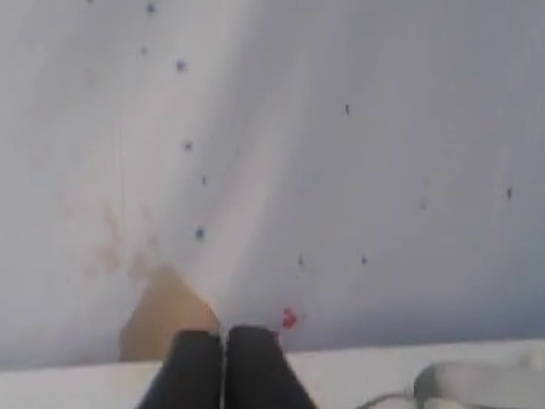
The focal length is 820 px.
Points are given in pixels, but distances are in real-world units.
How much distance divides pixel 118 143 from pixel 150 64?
0.092 meters

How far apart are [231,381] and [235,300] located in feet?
2.810

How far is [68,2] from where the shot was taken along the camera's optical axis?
765 millimetres

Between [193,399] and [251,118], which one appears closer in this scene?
[193,399]

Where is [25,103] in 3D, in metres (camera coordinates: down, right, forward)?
(-0.101, -0.248, 0.803)

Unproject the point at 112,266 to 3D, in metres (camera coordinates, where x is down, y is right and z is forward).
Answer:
(0.069, -0.178, 0.902)

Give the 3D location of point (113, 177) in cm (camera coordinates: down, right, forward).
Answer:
(-2.9, -16.8, 85.4)

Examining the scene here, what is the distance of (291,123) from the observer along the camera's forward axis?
858 millimetres

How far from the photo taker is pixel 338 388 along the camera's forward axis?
878 millimetres

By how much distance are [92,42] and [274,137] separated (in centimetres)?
21.4

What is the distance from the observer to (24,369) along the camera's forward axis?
0.931m

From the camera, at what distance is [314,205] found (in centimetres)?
91.0

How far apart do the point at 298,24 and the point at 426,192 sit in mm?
250

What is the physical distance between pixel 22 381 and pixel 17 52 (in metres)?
0.354

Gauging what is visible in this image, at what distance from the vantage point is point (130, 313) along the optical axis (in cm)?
93.5

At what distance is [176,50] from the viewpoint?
31.60 inches

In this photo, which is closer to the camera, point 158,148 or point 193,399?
point 193,399

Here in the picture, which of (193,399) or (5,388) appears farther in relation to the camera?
(5,388)

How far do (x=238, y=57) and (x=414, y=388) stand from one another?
0.374 m

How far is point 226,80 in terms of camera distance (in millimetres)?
824

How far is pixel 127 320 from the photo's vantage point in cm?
93.9
